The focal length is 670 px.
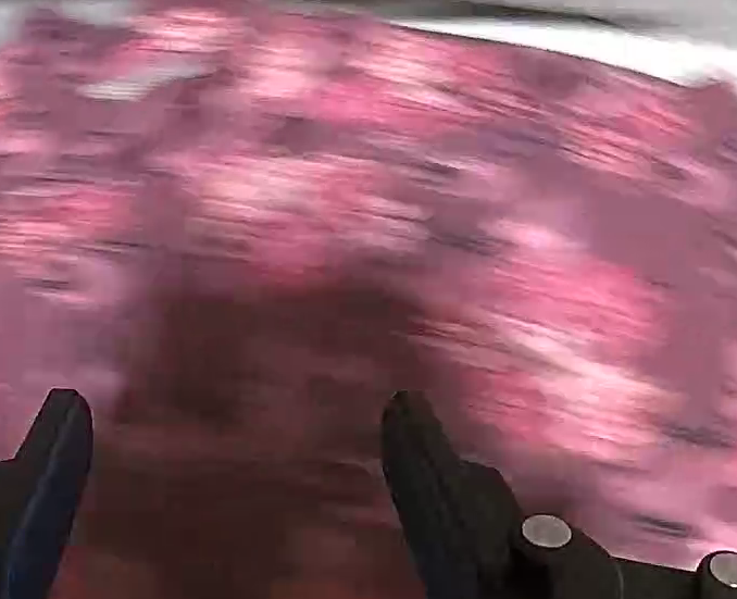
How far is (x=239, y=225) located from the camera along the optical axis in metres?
0.166

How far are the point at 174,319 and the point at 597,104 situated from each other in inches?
5.30

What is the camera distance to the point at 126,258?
0.523 ft

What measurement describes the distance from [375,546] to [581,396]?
0.174 feet

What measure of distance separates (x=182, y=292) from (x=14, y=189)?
6.5cm

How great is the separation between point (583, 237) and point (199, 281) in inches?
3.74

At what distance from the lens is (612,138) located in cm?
17.9

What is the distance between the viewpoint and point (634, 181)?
6.70 inches

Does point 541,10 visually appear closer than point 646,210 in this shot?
No

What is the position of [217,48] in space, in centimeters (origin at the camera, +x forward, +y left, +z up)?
(19.8, 4.6, 7.9)

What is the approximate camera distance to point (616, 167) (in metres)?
0.173

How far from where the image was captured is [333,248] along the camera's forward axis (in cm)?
16.3

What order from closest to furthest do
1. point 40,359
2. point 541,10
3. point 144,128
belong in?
point 40,359, point 144,128, point 541,10

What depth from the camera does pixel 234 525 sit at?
0.125 meters

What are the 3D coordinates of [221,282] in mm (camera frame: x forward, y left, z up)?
(157, 35, 4)

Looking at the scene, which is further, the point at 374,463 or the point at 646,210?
the point at 646,210

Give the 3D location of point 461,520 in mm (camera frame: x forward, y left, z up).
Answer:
(86, -13, -29)

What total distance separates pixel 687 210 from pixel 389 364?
0.297 feet

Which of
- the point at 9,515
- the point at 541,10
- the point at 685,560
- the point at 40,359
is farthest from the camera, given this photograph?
the point at 541,10

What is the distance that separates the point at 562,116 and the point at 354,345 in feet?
0.306

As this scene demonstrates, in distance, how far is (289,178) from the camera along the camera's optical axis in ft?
0.573

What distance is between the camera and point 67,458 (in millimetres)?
96
